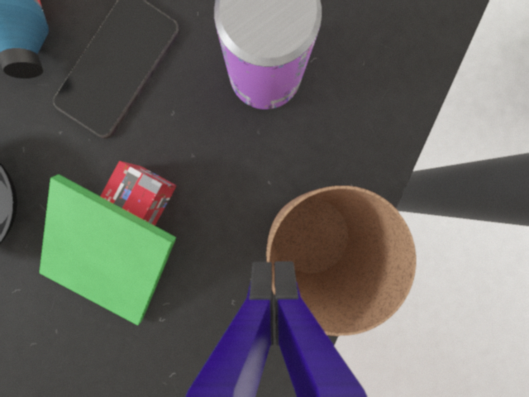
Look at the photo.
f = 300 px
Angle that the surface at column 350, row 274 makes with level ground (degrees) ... 85°
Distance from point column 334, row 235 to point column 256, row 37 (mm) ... 200 mm
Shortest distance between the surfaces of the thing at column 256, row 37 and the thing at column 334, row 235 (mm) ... 90 mm
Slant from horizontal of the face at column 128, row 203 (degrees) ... 0°
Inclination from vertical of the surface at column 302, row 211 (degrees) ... 90°
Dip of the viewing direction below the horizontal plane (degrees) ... 89°
